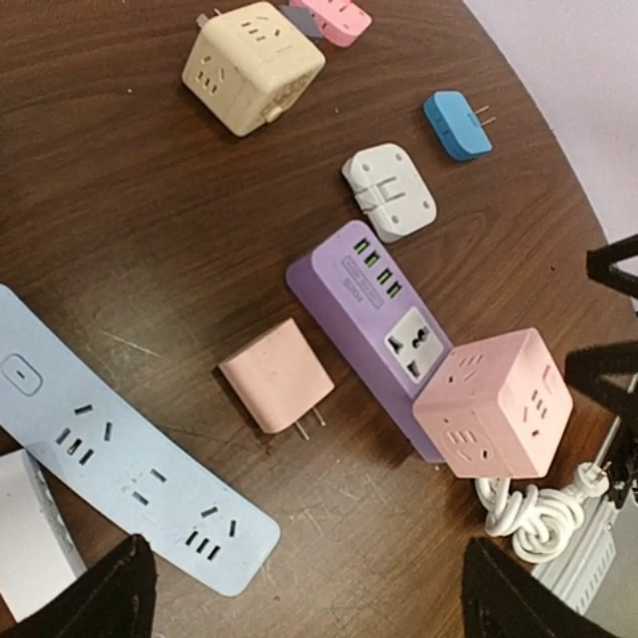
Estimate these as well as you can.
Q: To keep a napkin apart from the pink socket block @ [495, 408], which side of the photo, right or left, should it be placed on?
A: left
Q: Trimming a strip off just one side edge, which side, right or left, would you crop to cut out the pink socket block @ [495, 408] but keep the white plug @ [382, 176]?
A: right
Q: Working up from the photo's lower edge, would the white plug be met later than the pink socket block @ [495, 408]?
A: yes
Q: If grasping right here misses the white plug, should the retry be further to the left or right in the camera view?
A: right
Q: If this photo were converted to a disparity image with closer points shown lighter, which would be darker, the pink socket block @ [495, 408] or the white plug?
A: the white plug
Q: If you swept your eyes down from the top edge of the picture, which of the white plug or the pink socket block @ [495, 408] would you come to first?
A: the white plug
